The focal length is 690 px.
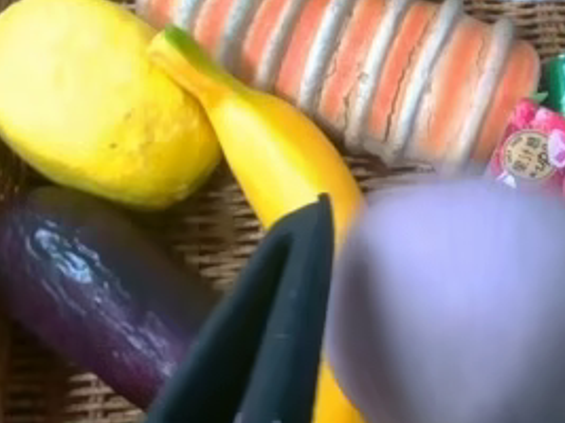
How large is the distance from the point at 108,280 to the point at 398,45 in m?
0.118

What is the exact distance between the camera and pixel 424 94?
22.8cm

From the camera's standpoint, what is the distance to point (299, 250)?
0.387 ft

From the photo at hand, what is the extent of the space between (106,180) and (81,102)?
2.5 cm

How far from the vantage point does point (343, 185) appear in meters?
0.224

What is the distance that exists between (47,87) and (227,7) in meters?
0.063

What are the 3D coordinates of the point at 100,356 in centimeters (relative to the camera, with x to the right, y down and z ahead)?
(-5.2, 4.3, 21.4)

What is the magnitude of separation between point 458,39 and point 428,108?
1.05 inches

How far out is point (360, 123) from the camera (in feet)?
0.778

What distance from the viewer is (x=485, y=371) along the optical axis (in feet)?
0.396

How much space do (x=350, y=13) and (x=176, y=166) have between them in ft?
0.254

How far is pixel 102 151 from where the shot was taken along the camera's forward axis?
22.7 centimetres

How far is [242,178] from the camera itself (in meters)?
0.234

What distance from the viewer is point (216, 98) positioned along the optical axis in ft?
0.745

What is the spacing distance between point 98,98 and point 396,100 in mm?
92

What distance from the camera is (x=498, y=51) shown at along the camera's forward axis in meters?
0.229

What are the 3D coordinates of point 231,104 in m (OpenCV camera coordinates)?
(-0.014, -0.033, 0.227)

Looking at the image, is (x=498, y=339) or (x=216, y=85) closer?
(x=498, y=339)

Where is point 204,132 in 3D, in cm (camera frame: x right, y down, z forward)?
(-2.4, -2.6, 23.8)
